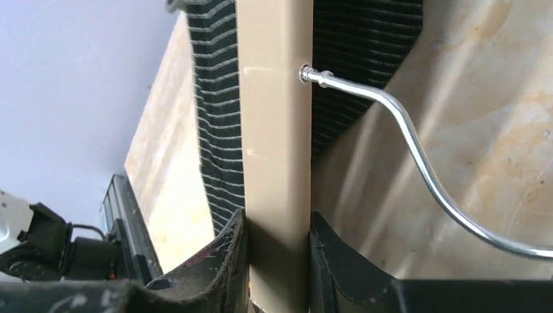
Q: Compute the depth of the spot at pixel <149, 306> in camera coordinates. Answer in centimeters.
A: The spot at pixel <149, 306> is at a depth of 3.9 centimeters.
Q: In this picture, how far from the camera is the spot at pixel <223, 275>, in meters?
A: The spot at pixel <223, 275> has a depth from the camera of 0.081 meters.
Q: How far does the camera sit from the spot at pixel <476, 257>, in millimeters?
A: The depth of the spot at pixel <476, 257> is 124 millimeters.
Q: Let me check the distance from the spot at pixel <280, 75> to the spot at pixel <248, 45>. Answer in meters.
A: Taking depth into account, the spot at pixel <280, 75> and the spot at pixel <248, 45> are 0.016 meters apart.
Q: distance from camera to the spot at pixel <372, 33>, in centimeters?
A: In camera coordinates, the spot at pixel <372, 33> has a depth of 18.5 centimeters.
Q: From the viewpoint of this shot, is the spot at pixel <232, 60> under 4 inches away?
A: No
